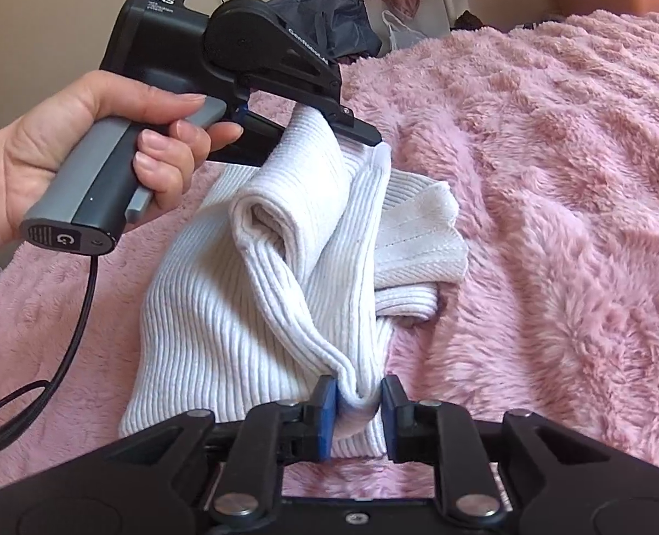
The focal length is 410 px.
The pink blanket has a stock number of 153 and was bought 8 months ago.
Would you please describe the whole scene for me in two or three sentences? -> A folded, white ribbed knit item lies on a fluffy pink blanket. A person's hand comes in from the left, holding a black and grey handheld gripper with a cable, while black jaws reach in from the bottom edge. Some dark items can be seen in the background near the top.
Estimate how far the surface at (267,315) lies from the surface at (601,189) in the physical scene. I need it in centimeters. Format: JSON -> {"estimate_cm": 24.7}
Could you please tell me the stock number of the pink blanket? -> Stock number 153.
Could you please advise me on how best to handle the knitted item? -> Grip it gently by a folded layer and lift slowly so the knit doesn't stretch or snag.
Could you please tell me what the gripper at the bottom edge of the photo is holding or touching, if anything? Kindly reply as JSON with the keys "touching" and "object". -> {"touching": true, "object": "white ribbed fabric"}
